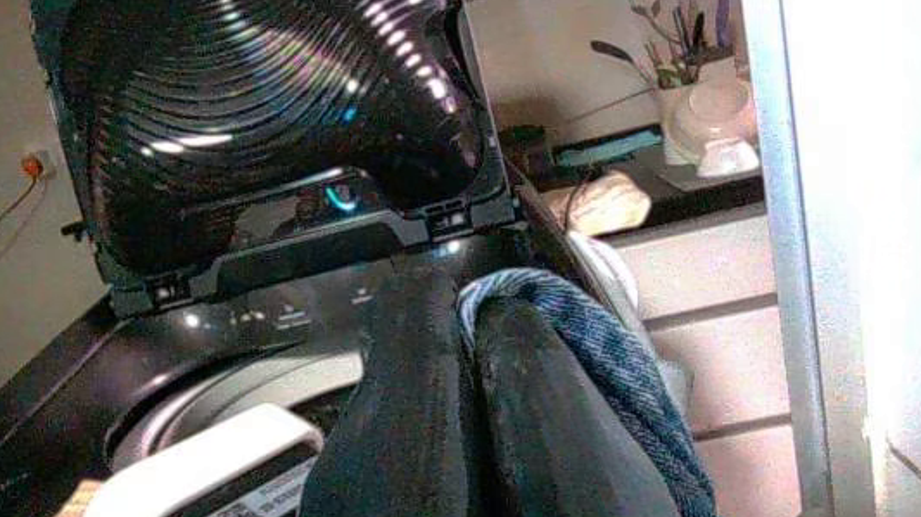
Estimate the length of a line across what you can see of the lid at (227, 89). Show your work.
True span ~ 47.3 cm
Edge pixels: (60, 131), (468, 30)
Span in pixels = sqrt((468 - 60)**2 + (131 - 30)**2) = 420 px
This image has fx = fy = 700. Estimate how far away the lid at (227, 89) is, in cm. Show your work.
Depth = focal length * true span / span in pixels = 700 * 47.3 / 420 = 78.8 cm
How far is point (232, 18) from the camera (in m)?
0.725
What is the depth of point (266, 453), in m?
0.135
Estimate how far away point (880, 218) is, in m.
0.289
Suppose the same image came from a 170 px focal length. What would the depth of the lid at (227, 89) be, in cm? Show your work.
Depth = focal length * true span / span in pixels = 170 * 47.3 / 420 = 19.1 cm
